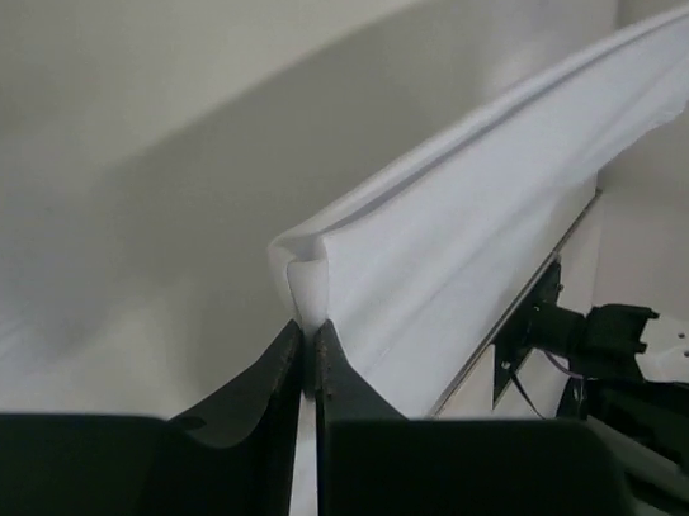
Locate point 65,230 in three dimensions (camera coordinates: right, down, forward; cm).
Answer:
(-11.4, -1.1, 19.9)

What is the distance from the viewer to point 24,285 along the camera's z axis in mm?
192

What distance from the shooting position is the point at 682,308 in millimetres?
837

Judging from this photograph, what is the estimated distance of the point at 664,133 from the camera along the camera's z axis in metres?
0.712

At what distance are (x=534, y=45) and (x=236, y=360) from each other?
0.416 meters

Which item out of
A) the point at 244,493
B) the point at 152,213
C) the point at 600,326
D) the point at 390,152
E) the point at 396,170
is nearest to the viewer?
the point at 244,493

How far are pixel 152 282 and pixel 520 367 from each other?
0.596m

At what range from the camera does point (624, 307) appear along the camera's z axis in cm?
59.5

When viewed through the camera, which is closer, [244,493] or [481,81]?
[244,493]

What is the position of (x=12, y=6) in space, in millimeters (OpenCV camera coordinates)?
(-115, -87, 169)

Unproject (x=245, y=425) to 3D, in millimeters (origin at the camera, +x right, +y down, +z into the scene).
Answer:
(-15, 25, 73)

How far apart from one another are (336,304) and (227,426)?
8.6 centimetres

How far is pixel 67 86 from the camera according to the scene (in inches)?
7.40

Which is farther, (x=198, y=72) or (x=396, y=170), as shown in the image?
(x=198, y=72)

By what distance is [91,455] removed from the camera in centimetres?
3.1

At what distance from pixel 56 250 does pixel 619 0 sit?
2.401 ft

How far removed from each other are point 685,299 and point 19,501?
98.5 centimetres

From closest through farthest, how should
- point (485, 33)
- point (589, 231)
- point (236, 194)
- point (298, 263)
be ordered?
1. point (298, 263)
2. point (236, 194)
3. point (485, 33)
4. point (589, 231)

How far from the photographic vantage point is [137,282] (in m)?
0.229

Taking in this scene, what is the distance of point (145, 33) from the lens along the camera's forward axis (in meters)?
0.206

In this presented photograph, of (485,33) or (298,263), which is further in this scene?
(485,33)

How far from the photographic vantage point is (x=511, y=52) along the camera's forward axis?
46.0cm

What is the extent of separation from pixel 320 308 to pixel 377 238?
0.105 feet
